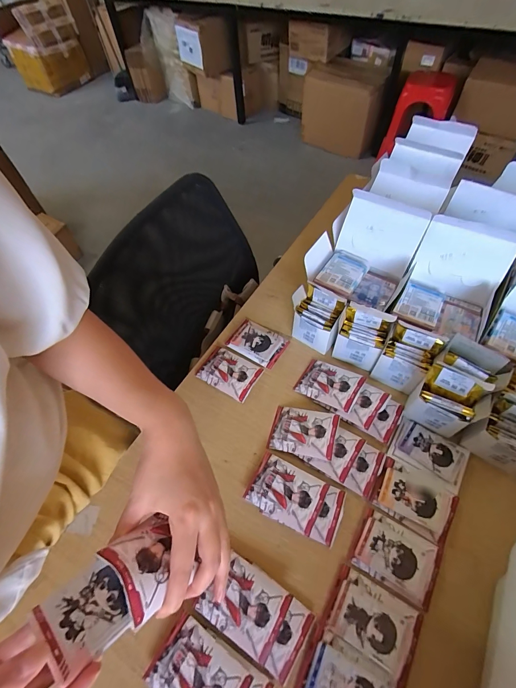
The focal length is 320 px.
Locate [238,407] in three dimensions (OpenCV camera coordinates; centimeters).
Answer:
(-3.3, 11.0, 55.8)

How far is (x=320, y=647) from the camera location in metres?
0.365

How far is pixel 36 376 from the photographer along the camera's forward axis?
0.376 m

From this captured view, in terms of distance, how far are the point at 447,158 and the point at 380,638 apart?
80.5 centimetres

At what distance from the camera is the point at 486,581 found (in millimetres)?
386

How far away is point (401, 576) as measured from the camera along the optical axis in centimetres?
39.8

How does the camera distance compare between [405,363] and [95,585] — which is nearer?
[95,585]

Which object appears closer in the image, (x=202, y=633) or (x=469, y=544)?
(x=202, y=633)

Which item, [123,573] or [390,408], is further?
[390,408]

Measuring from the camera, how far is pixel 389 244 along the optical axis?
0.570 metres

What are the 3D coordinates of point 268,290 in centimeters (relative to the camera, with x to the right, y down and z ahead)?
(2.3, -11.6, 70.1)

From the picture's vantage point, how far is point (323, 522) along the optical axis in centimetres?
44.1

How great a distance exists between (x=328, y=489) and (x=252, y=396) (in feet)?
0.634

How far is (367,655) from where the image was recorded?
361 millimetres

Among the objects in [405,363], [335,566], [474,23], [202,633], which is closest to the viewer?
[202,633]

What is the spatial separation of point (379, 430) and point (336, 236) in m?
0.368

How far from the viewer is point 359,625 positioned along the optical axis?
1.233 feet

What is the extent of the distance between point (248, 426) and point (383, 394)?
0.742 feet

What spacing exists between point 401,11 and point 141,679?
3.085 meters

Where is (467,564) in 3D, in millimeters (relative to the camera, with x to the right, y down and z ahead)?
(263, 276, 403)

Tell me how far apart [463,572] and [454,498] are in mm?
90

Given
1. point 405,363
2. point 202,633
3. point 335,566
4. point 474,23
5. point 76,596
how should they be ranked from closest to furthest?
1. point 76,596
2. point 202,633
3. point 335,566
4. point 405,363
5. point 474,23

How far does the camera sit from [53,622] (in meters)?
0.223
